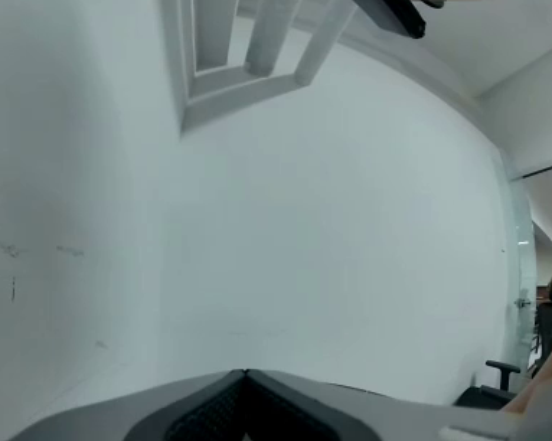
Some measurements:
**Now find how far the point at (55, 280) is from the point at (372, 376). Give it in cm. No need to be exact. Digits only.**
108

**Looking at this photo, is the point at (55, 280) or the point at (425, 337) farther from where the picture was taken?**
point at (425, 337)

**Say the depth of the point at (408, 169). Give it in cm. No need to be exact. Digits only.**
109

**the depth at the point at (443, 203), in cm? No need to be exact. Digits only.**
113

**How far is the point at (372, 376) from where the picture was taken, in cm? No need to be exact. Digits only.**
75

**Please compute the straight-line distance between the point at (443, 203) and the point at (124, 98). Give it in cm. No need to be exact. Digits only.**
146

